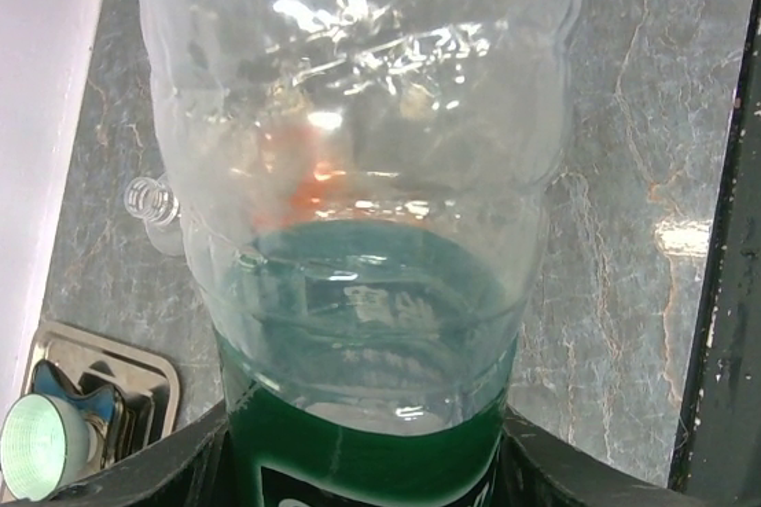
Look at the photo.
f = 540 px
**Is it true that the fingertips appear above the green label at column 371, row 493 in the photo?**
Yes.

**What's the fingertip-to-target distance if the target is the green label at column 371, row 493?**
About 7.0 cm.

